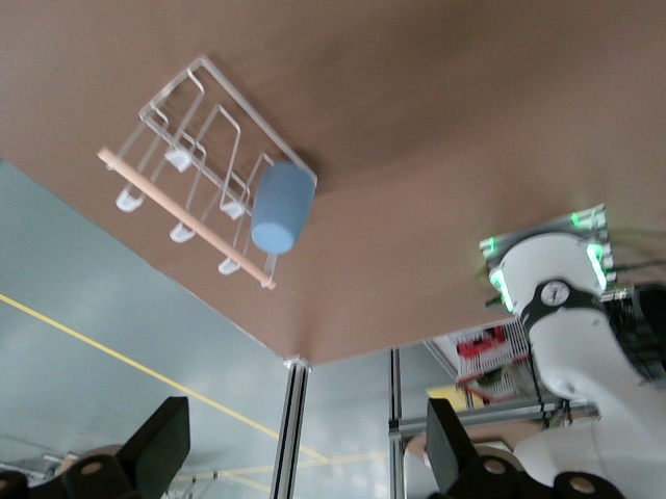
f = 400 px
Input: Need depth of the cup at (281, 214) from the camera. (Unit: cm) Round it.
Output: 51 cm
Input: Which object, the spot at pixel (491, 469) or the spot at pixel (556, 53), has more distance to the camera?
Output: the spot at pixel (556, 53)
Input: Check if the spot at pixel (398, 152) is closer to camera than the spot at pixel (370, 18). True or false?
Output: false
Input: How much farther away does the spot at pixel (399, 434) sit than the spot at pixel (405, 131)? (Unit: cm) Round it.
Output: 89 cm
